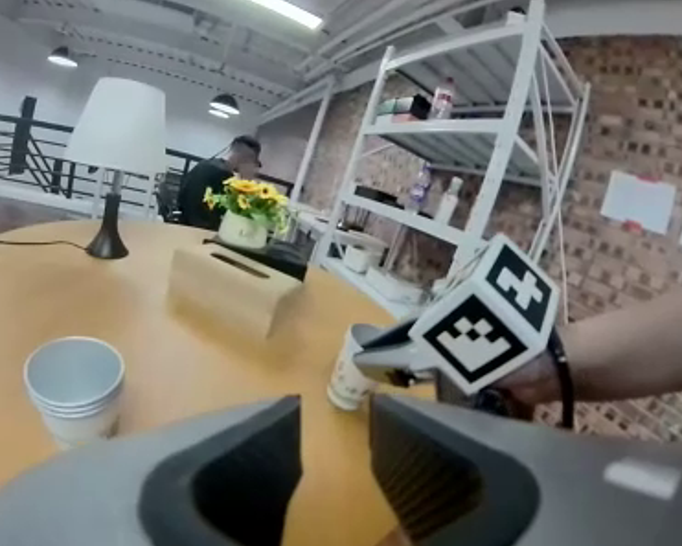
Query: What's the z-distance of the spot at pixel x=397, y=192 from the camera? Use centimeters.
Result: Close to 200.0 cm.
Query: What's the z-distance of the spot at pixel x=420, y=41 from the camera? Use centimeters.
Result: Close to 201.0 cm.
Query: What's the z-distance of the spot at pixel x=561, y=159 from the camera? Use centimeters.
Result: Close to 105.2 cm.
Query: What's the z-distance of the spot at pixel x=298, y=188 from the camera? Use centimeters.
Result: Close to 335.8 cm.
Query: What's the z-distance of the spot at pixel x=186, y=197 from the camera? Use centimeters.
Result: Close to 137.5 cm.
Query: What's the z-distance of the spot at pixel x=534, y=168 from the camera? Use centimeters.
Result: Close to 100.8 cm.
